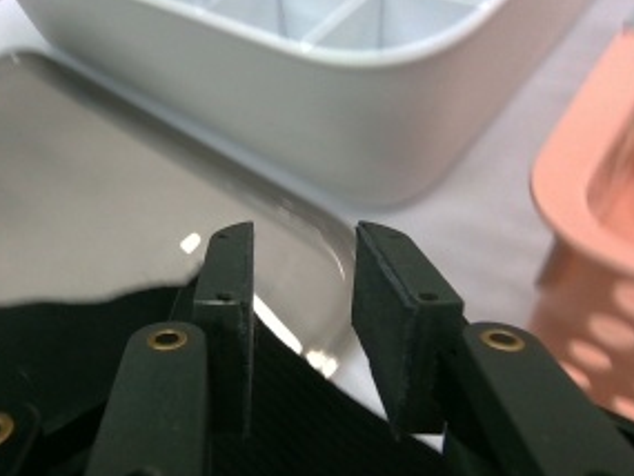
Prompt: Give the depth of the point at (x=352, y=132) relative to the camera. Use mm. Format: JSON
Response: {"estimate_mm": 163}

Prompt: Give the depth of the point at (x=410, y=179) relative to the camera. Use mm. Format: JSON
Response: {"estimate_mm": 187}

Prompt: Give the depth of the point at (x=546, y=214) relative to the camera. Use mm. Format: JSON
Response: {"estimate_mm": 95}

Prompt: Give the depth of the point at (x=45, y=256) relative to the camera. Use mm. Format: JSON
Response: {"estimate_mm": 206}

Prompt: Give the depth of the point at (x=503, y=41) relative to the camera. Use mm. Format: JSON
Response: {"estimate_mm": 170}

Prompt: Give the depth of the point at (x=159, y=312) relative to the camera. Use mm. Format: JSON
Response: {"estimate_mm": 183}

